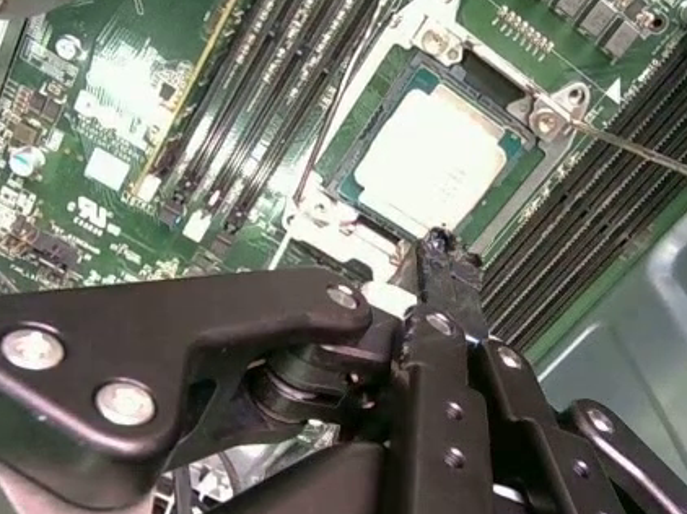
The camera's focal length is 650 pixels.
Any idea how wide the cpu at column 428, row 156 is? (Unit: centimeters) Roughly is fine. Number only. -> 4
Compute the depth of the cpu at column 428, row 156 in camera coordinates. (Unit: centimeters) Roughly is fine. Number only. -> 22
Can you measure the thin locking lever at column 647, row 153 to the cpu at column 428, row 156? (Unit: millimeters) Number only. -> 77
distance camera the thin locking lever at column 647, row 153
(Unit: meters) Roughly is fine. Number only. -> 0.23
